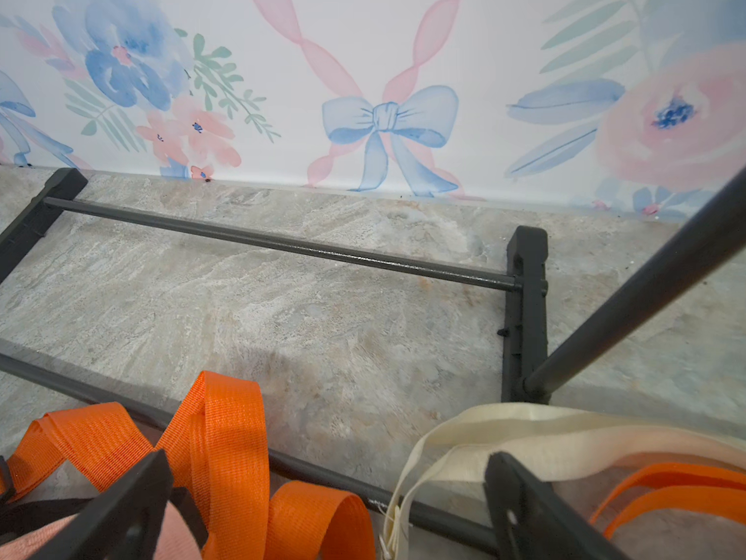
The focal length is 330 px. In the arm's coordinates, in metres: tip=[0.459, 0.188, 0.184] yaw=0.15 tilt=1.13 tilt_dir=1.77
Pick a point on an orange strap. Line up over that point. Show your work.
Orange strap: pixel (267, 537)
Where the gripper would land: (358, 519)
Offset right in the picture ≈ -0.050 m
Offset up in the picture ≈ -0.010 m
Picture right, in the arm's axes = (cos(yaw), sin(yaw)) = (cos(0.15), sin(0.15)) = (0.989, 0.149)
Picture up, in the arm's axes = (-sin(yaw), cos(yaw)) = (-0.149, 0.989)
Move = offset right · picture right + offset up · picture up = -0.050 · (0.989, 0.149) + (-0.010) · (-0.149, 0.989) = (-0.048, -0.017) m
Goal = tip + move = (0.459, 0.188) + (-0.048, -0.017) = (0.411, 0.171) m
Distance to move = √((-0.048)² + (-0.017)²) = 0.051 m
Lined up before the move (within 0.02 m)? 0.051 ≥ 0.02, so no
